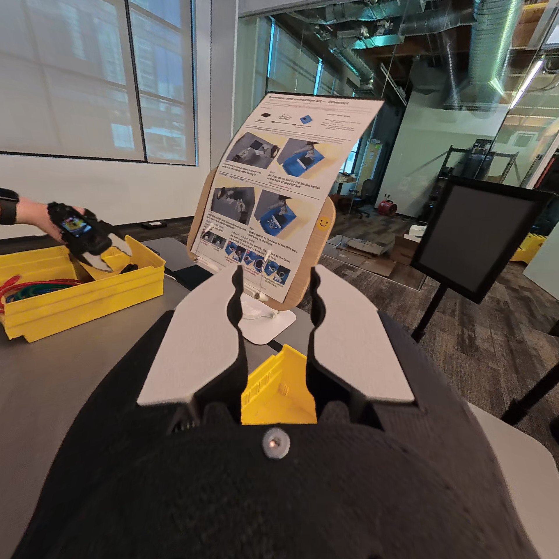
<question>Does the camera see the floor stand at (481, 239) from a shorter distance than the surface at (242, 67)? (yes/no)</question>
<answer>Yes.</answer>
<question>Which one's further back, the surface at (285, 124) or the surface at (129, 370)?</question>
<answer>the surface at (285, 124)</answer>
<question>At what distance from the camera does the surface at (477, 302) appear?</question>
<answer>About 0.7 m from the camera.</answer>
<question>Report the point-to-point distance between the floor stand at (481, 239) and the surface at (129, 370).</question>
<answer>The distance is about 0.9 m.</answer>
